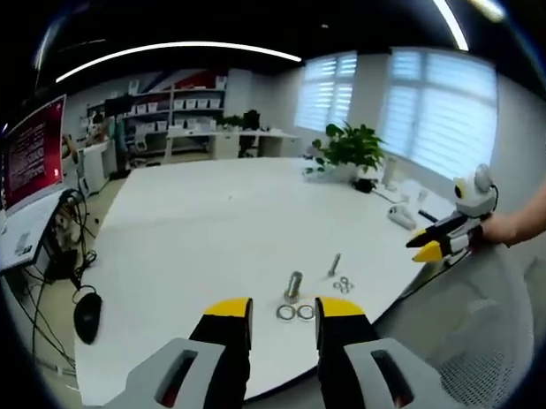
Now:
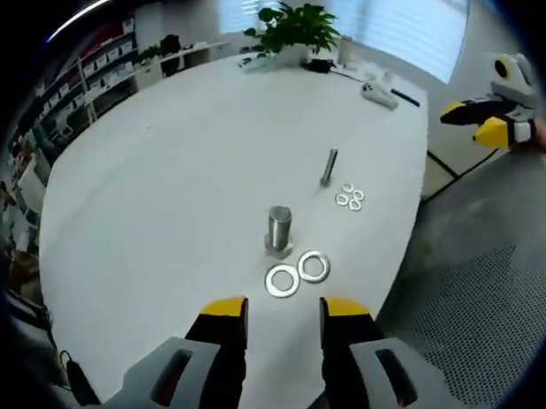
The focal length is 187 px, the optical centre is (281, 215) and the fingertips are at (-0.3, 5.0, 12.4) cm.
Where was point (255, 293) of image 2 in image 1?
[270, 315]
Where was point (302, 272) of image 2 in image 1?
[300, 313]
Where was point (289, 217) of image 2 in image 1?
[301, 277]
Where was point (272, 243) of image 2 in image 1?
[288, 292]
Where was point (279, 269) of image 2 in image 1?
[287, 307]
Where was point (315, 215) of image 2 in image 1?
[317, 290]
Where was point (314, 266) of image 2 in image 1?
[309, 312]
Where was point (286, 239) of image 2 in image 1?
[296, 293]
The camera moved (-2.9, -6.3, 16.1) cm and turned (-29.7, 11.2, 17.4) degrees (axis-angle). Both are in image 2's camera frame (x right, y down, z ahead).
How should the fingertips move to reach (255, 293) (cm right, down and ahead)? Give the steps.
In image 1: (270, 315)
Lens distortion: too large to triangulate
Estimated depth ≈ 17.8 cm
Right of the camera ≈ -2.6 cm
Down from the camera ≈ 8.0 cm
Offset = (right, down, depth) − fingertips = (-2.6, 8.0, 17.8) − (-0.3, 5.0, 12.4) = (-2.3, 3.0, 5.4) cm
If I closed now, would that point be between the fingertips? no
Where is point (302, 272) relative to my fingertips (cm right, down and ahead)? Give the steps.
In image 1: (300, 313)
Lens distortion: too large to triangulate
Estimated depth ≈ 19.2 cm
Right of the camera ≈ 2.3 cm
Down from the camera ≈ 6.1 cm
Offset = (right, down, depth) − fingertips = (2.3, 6.1, 19.2) − (-0.3, 5.0, 12.4) = (2.6, 1.1, 6.8) cm
If I closed now, would that point be between the fingertips? no
